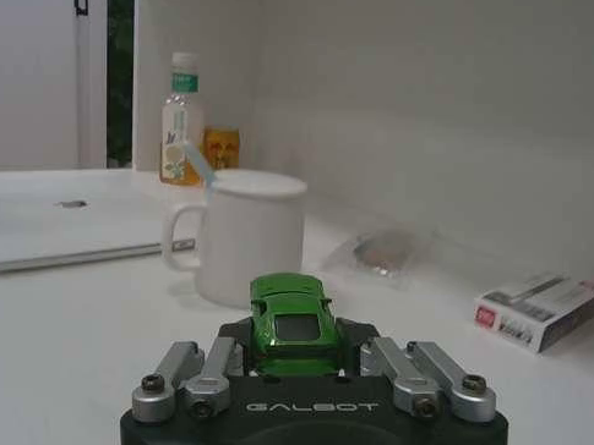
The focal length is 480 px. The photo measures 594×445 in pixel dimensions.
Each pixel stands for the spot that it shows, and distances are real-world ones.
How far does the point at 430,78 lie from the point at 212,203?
0.391m

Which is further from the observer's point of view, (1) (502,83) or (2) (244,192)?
(1) (502,83)

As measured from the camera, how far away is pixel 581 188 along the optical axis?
1.631ft

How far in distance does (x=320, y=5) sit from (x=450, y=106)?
0.309m

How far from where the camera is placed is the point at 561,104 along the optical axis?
50.5 cm

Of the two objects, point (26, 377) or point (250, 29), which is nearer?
point (26, 377)

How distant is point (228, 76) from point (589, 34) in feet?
1.961

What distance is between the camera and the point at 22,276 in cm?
38.5

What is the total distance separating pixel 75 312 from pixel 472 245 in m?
0.459

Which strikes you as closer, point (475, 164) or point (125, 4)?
point (475, 164)

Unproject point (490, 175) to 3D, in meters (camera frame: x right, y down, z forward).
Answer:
(0.226, -0.055, 0.572)

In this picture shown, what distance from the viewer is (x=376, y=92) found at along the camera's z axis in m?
0.701

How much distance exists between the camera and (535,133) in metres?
0.528

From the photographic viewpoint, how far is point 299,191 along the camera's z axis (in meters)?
0.375

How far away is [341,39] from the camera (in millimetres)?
746

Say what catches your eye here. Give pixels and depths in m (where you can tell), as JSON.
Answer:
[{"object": "mug", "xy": [245, 234], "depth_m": 0.363}, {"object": "toy car", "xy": [293, 322]}]

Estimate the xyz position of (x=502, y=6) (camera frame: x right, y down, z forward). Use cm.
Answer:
(22.9, -24.1, 54.3)

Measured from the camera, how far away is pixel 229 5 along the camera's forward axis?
2.826 ft
